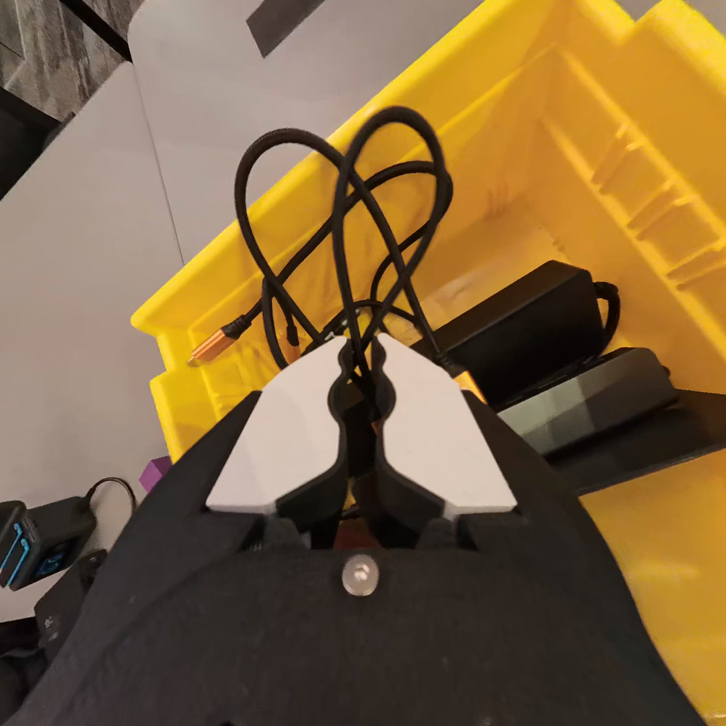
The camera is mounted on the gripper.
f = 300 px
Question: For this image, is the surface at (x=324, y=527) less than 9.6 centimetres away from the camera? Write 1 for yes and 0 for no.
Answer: 0

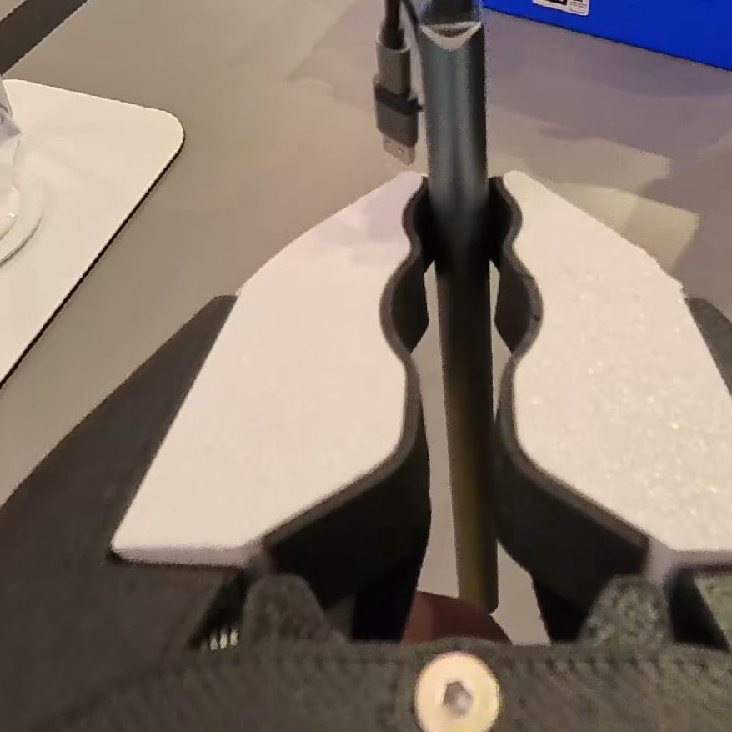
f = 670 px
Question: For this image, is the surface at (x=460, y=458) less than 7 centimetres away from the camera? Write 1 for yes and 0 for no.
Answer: 0

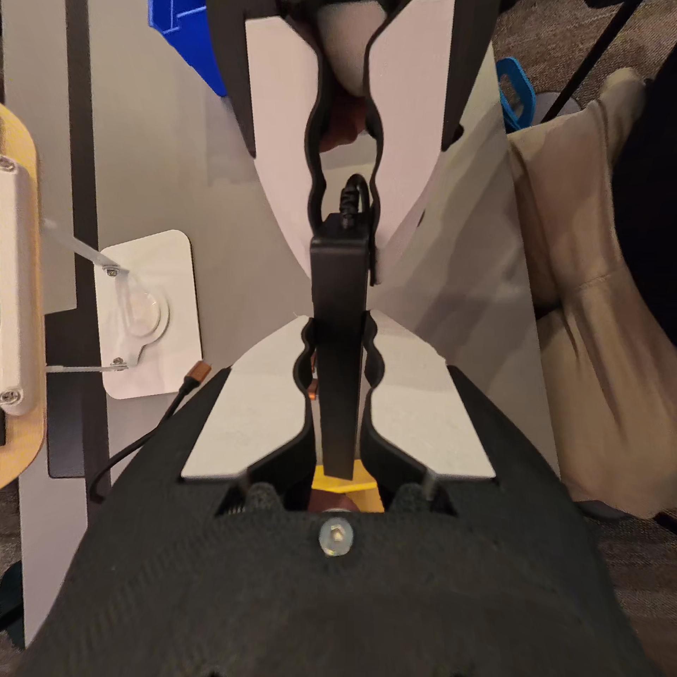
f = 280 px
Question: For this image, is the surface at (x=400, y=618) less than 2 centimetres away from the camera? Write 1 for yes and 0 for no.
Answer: 0

